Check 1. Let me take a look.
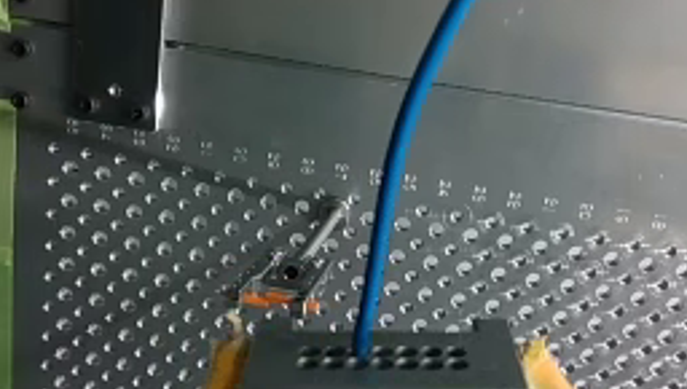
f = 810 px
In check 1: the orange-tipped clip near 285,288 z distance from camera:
13.0 in
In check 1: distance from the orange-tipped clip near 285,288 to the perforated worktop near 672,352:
10.0 in
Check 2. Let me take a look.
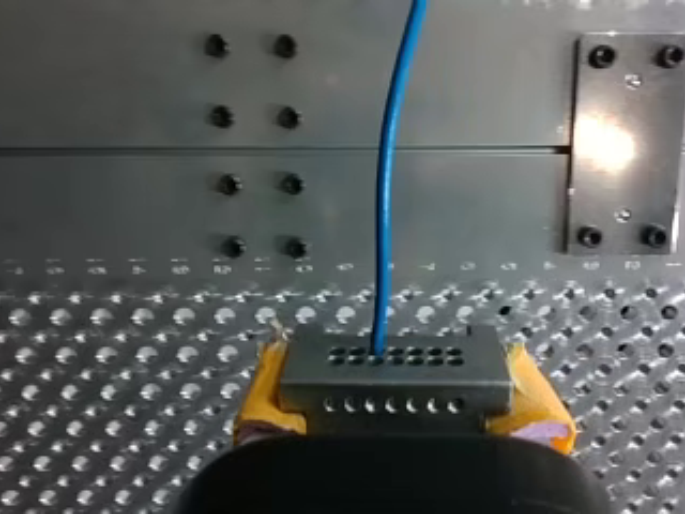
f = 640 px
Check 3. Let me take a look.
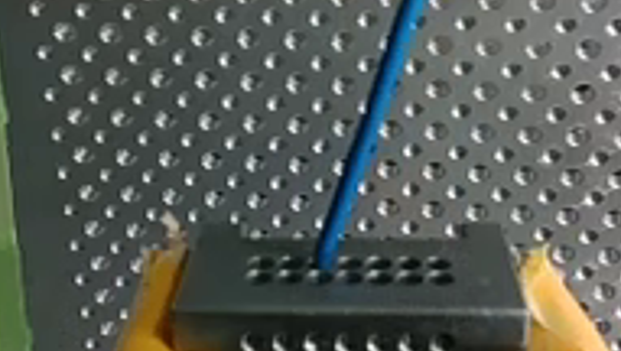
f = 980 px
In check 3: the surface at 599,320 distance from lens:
18.0 in
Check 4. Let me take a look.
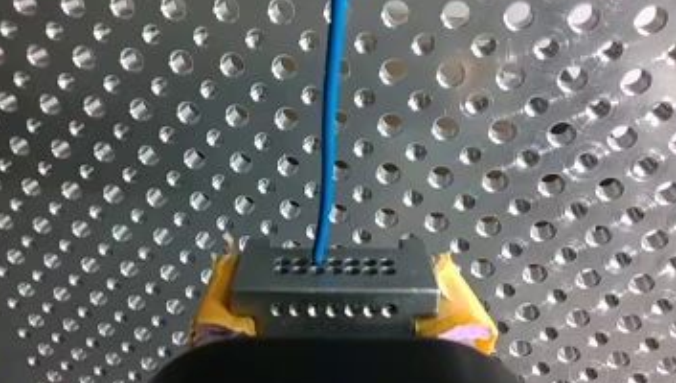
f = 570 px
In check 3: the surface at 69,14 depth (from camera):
16.3 in
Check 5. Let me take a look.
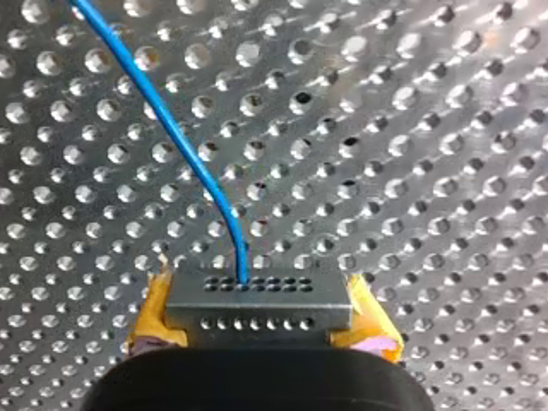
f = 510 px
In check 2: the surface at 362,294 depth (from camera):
12.5 in
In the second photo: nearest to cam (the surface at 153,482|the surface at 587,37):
The surface at 587,37
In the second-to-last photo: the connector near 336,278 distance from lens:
4.5 in
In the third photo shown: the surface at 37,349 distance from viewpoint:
20.1 in
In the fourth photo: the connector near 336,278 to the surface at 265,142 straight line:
4.9 in
